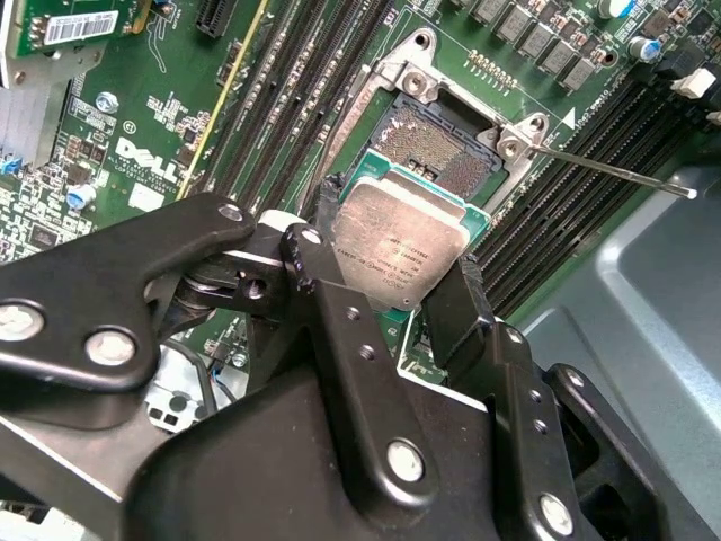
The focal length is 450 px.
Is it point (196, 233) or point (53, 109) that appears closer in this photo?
point (196, 233)

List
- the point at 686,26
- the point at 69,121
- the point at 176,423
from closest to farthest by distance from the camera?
1. the point at 686,26
2. the point at 69,121
3. the point at 176,423

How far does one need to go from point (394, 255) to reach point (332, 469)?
88 millimetres

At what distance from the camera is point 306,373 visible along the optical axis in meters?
0.08

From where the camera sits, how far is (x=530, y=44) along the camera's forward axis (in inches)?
6.12

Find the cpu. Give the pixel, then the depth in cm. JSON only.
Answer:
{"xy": [394, 225], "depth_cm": 13.8}

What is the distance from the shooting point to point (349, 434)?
0.211 feet

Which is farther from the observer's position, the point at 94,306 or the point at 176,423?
the point at 176,423

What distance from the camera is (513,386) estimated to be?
9.5 cm

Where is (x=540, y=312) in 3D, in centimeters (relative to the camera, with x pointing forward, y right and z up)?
(22.0, 9.0, -2.2)

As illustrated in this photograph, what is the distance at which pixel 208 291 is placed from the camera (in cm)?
10.2

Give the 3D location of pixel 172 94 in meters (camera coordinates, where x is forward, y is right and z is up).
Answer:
(0.173, -0.073, 0.068)

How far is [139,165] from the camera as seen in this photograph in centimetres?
18.8

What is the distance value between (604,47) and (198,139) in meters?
0.16

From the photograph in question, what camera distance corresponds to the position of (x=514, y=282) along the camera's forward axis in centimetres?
21.4

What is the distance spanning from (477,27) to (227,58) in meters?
0.09

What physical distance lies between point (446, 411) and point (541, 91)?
0.14m

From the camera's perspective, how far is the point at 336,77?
0.547ft
